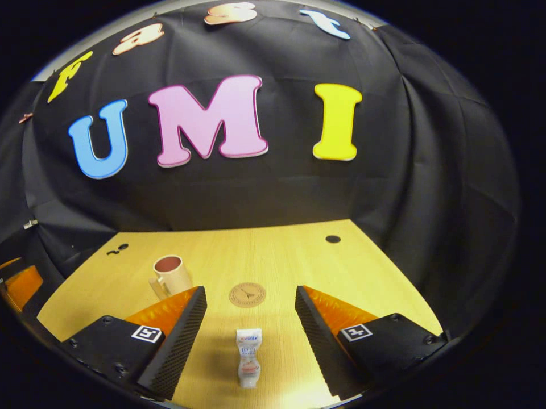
Is the coaster seen at (247, 295) nearer the camera than the spot at (300, 215), or is it the reverse?
Answer: coaster seen at (247, 295)
Which is closest to the camera between the spot at (156, 215) and the spot at (101, 137)?
Answer: spot at (101, 137)
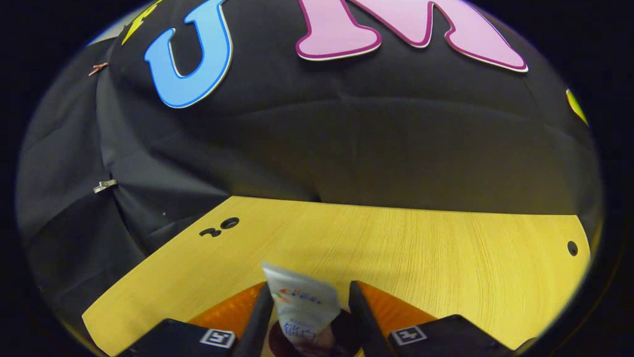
Is the spot at (459, 135) nearer the camera than the spot at (175, 145), or is it the reverse?
Answer: spot at (459, 135)
Which is closest to the camera between the spot at (373, 207) and the spot at (426, 77)?
Answer: spot at (426, 77)
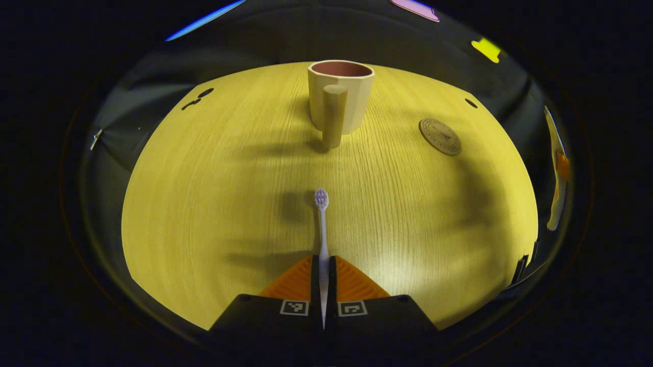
Is the white toothbrush seen at (321, 224) nearer the camera than the round brown coaster seen at (440, 136), or is it the reverse?
Answer: white toothbrush
Which is closest to the camera between the yellow wooden table seen at (214, 193) and the beige cup seen at (341, 97)?
Answer: beige cup
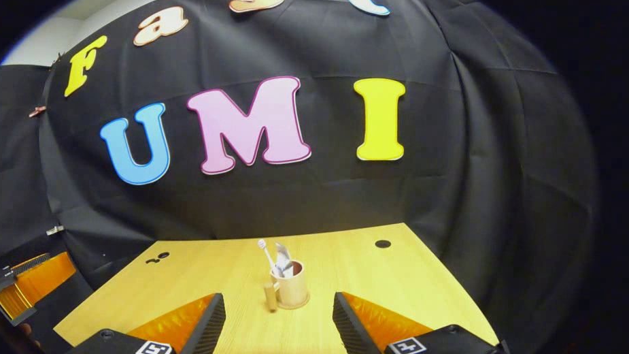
Is the spot at (88, 167) nearer the camera than the tan cup seen at (293, 286), or is it the reverse?
Answer: tan cup seen at (293, 286)
Which is closest to the camera between the spot at (310, 137) and the spot at (404, 314)?
Answer: spot at (404, 314)
